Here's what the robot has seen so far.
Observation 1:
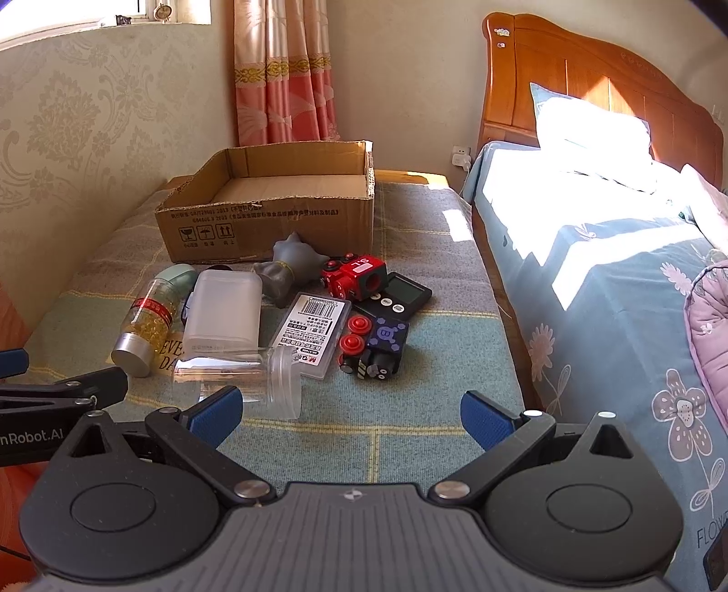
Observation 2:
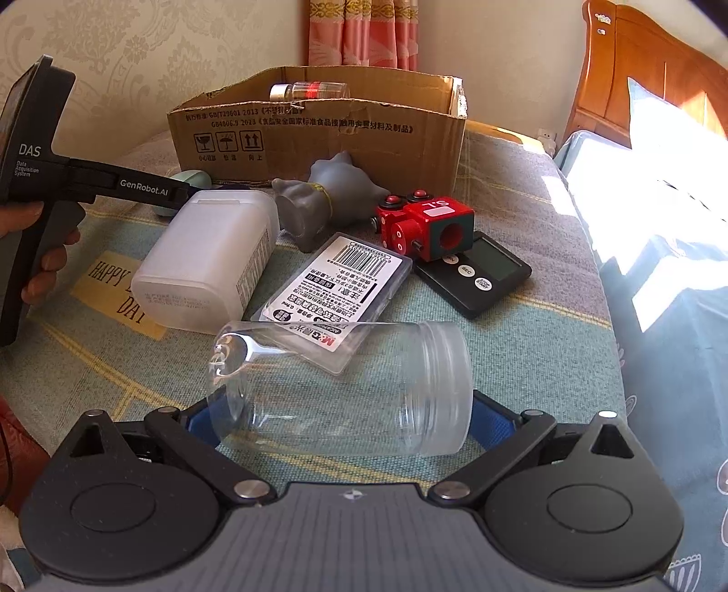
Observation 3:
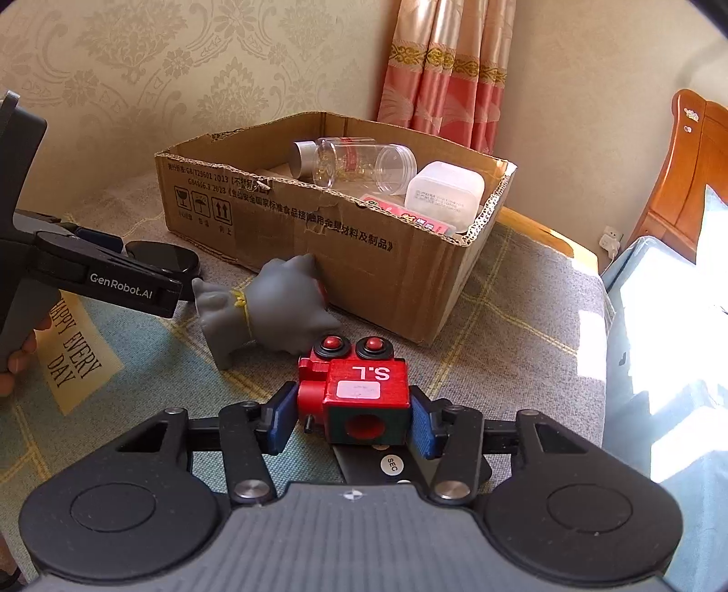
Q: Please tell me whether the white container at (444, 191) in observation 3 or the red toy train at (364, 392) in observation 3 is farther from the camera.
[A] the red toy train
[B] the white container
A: B
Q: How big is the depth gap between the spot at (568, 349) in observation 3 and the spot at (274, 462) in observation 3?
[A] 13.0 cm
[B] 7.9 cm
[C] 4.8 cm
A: B
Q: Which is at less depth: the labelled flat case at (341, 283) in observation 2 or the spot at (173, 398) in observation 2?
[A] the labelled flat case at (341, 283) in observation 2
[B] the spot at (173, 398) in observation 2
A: B
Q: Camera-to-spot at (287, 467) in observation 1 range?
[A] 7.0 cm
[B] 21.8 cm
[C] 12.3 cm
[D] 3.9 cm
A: B
